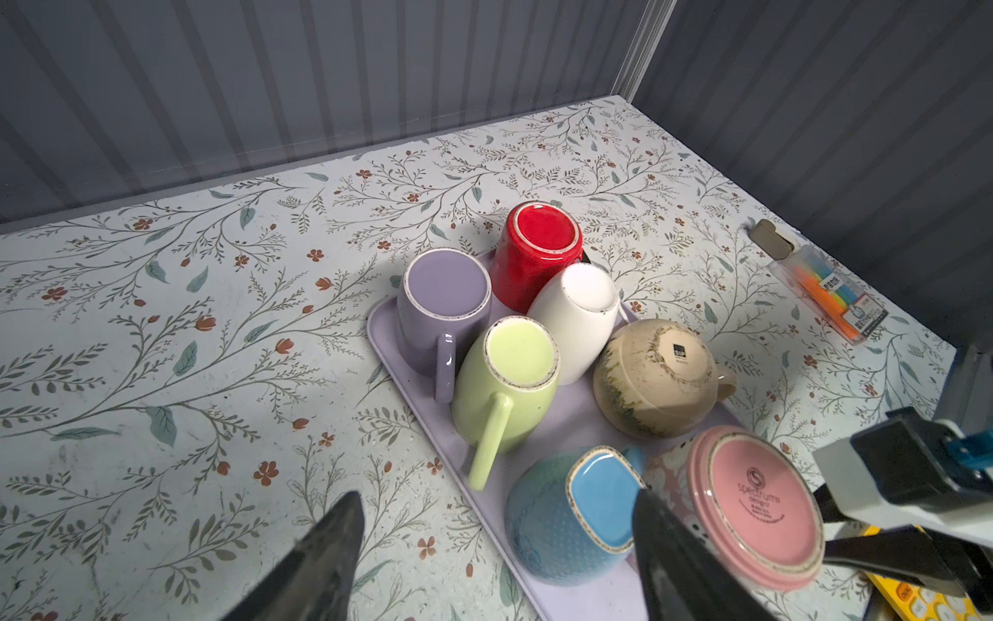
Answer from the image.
Question: To set a sponge in the opposite half of the image from the pink patterned mug, should the robot put it in the left or right half?
Answer: Left.

Question: Sliding the pink patterned mug straight sideways out of the frame, which way is the shorter trip, left or right?
Answer: Right.

